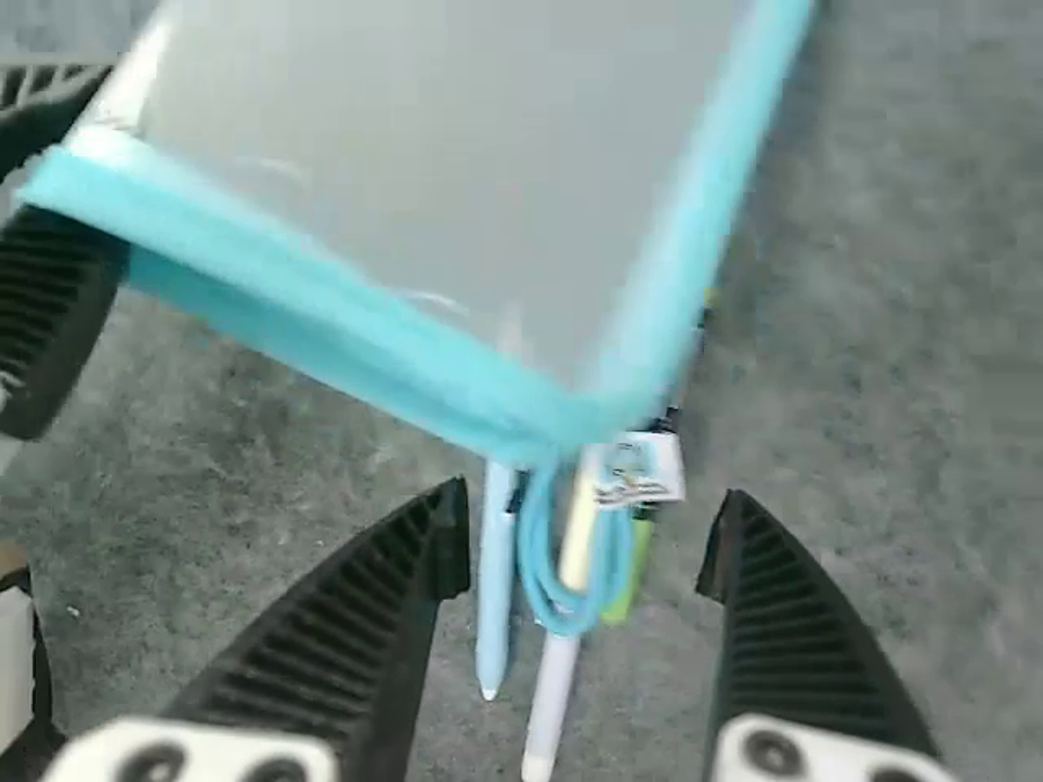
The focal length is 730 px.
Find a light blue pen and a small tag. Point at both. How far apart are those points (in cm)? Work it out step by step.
Light blue pen: at (497, 509), depth ≈ 25.2 cm
Small tag: at (639, 468), depth ≈ 24.8 cm
Gap in the image plane ≈ 5.0 cm
Depth gap = 25.2 - 24.8 = 0.4 cm
Total distance = √(gap in the image plane² + depth gap²) = √(5.0² + 0.4²) = 5.0 cm
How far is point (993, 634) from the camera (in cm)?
27.5
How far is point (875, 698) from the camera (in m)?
0.09
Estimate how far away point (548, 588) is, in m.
0.26
